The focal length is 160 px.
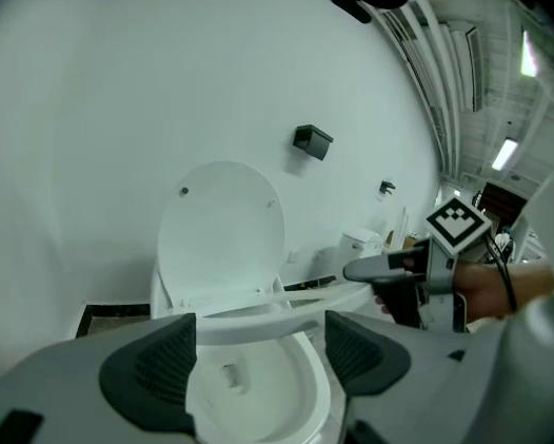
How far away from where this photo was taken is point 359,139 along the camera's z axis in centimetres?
105.3

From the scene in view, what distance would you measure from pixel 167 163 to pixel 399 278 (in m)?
0.735

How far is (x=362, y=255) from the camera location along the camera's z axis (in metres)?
0.942

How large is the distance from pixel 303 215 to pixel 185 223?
0.753m

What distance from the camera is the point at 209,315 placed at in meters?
0.353

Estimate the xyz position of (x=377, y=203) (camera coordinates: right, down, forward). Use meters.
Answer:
(1.022, -0.205, 1.497)

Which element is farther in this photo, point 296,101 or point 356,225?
point 356,225

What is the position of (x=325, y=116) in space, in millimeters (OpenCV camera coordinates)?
(291, -613, 834)

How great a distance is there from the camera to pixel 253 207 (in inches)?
17.89

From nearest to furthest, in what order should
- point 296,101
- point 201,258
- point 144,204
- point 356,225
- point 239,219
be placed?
1. point 201,258
2. point 239,219
3. point 144,204
4. point 296,101
5. point 356,225

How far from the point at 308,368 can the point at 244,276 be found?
1.045 ft

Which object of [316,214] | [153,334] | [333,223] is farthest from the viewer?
[333,223]

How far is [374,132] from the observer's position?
3.677ft

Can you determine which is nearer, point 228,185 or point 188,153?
point 228,185

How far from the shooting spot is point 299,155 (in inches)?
32.72

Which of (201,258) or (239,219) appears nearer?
(201,258)

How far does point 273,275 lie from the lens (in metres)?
0.514

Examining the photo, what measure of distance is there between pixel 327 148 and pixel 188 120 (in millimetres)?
653

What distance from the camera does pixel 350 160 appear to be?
106.3 centimetres

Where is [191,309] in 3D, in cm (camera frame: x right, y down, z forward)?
(-22.4, 23.0, 34.4)

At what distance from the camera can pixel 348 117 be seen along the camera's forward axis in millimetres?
923

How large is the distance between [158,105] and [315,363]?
965 mm

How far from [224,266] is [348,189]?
3.501ft
